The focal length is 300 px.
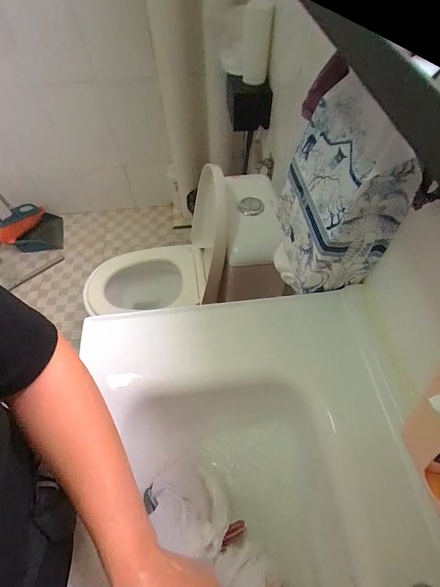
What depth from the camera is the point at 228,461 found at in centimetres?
50.4

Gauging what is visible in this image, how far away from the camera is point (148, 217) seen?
1.73 meters

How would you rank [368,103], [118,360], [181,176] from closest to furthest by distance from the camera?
[368,103] < [118,360] < [181,176]

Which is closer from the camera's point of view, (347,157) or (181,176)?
(347,157)

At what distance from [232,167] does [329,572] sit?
4.626 ft

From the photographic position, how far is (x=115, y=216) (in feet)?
5.90

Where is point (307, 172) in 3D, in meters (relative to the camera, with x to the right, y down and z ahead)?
(0.142, -0.195, 0.490)

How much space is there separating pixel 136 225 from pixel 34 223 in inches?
20.44

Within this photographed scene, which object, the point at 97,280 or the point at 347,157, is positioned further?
the point at 97,280

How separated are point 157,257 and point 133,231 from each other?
26.49 inches

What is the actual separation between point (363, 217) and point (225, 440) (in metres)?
0.41

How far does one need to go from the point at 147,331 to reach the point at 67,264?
1.33 m

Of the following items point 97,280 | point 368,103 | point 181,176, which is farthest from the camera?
point 181,176

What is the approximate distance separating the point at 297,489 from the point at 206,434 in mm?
165

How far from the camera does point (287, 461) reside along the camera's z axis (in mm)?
490

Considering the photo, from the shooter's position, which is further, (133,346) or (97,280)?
(97,280)

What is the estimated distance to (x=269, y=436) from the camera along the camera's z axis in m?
0.50

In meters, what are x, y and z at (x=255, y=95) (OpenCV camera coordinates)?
(0.111, -0.608, 0.934)

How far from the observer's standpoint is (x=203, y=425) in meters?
0.50

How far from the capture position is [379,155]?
36.5 centimetres

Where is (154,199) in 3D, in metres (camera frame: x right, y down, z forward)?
(-0.394, -0.564, 1.829)

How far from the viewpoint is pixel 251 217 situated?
0.83 meters

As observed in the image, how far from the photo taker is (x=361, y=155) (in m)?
0.39
